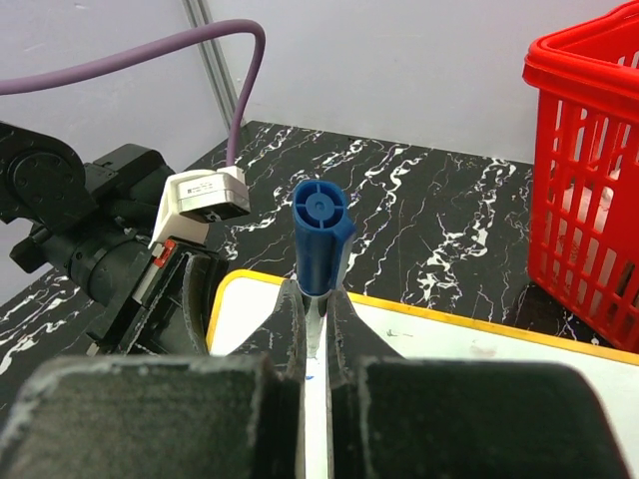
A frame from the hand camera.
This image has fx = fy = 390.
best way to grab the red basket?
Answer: Grip it by the top rim
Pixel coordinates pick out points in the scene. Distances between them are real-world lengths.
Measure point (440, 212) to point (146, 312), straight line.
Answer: 39.3 centimetres
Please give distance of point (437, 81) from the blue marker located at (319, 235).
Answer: 57.4 centimetres
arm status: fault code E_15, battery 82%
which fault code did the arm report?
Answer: E_15
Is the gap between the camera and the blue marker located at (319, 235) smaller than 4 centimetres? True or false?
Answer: false
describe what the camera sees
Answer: A gripper holds a blue marker-like object above a white board with a yellow edge, with a black robot arm with a purple cable on the left, a red plastic basket on the right and a black marble-patterned surface behind.
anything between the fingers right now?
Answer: Yes, a blue marker-like object
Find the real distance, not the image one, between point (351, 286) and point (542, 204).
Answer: 21.4 centimetres
